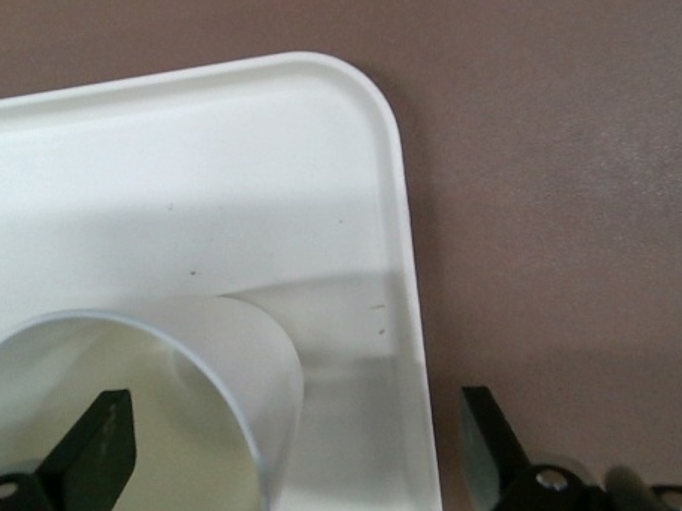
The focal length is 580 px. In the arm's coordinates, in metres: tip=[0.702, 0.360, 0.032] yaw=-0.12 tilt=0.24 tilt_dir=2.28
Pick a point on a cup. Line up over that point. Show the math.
Cup: pixel (207, 366)
Going straight down, the gripper lands at: (295, 399)
Gap right in the picture ~ -0.010 m
Gap up in the picture ~ 0.019 m
Picture right, in the arm's axes = (cos(yaw), sin(yaw)) = (cos(-0.12), sin(-0.12)) = (0.993, -0.120)
Picture up, in the arm's axes = (-sin(yaw), cos(yaw)) = (0.120, 0.993)
Move = gap right * picture right + gap up * picture up = -0.010 * (0.993, -0.120) + 0.019 * (0.120, 0.993) = (-0.008, 0.020) m
Target = tip + move = (0.702, 0.360) + (-0.008, 0.020) = (0.694, 0.380) m
Length of the move = sqrt((-0.008)**2 + 0.020**2) = 0.022 m
Already lined up (within 0.02 m)? 0.022 >= 0.02, so no
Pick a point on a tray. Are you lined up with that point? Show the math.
Tray: pixel (245, 179)
Going straight down, the gripper lands at: (295, 399)
Gap right in the picture ~ -0.024 m
Gap up in the picture ~ 0.066 m
Picture right, in the arm's axes = (cos(yaw), sin(yaw)) = (cos(-0.12), sin(-0.12)) = (0.993, -0.120)
Picture up, in the arm's axes = (-sin(yaw), cos(yaw)) = (0.120, 0.993)
Move = gap right * picture right + gap up * picture up = -0.024 * (0.993, -0.120) + 0.066 * (0.120, 0.993) = (-0.016, 0.068) m
Target = tip + move = (0.702, 0.360) + (-0.016, 0.068) = (0.686, 0.428) m
Length of the move = sqrt((-0.016)**2 + 0.068**2) = 0.070 m
Lined up (within 0.02 m)? 0.070 >= 0.02, so no
